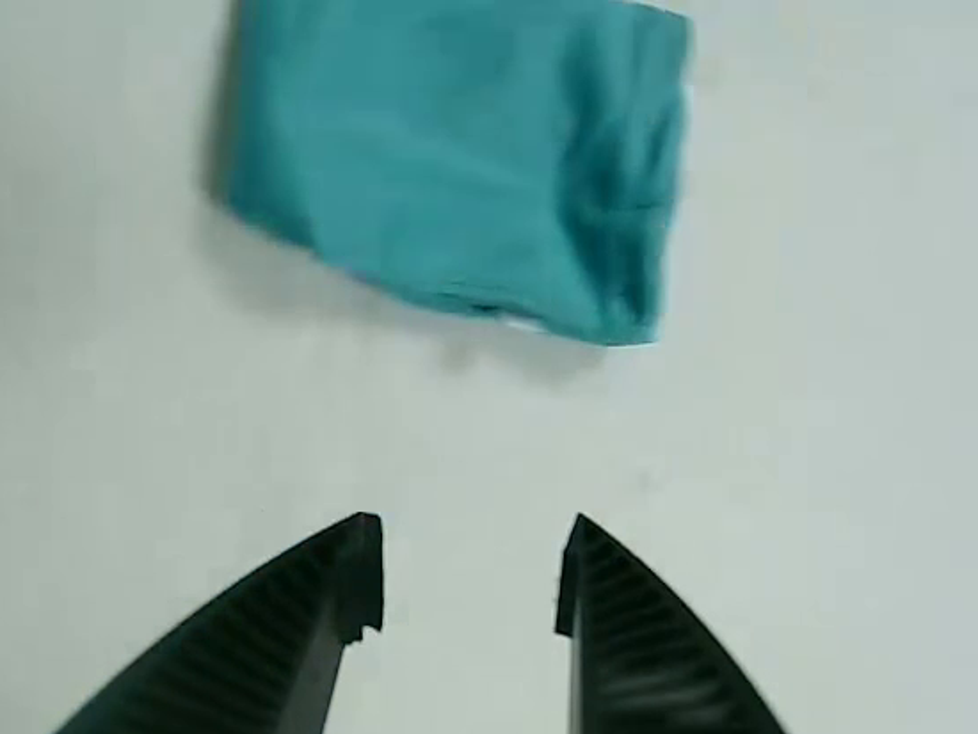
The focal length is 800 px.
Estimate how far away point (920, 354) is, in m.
0.366
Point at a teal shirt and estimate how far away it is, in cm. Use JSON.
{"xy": [464, 150], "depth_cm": 29.2}
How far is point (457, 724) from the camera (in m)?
0.315
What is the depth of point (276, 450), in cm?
29.9
